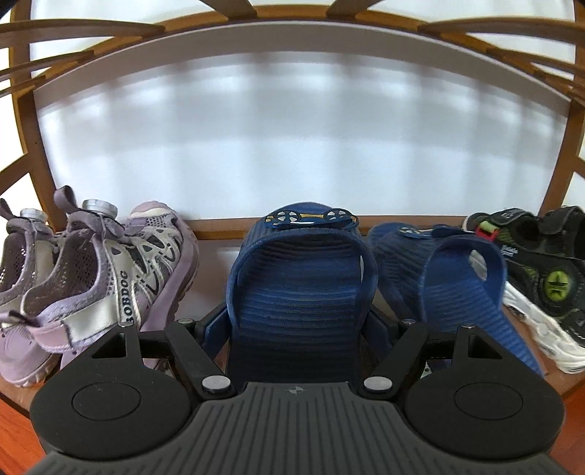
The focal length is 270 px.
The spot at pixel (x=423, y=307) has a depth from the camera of 15.2 cm.
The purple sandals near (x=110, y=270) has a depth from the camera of 12.6 cm.
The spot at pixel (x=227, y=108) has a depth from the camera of 21.5 cm.
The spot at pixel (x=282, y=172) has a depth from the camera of 25.4 cm.
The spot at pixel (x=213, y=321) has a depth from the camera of 11.4 cm.
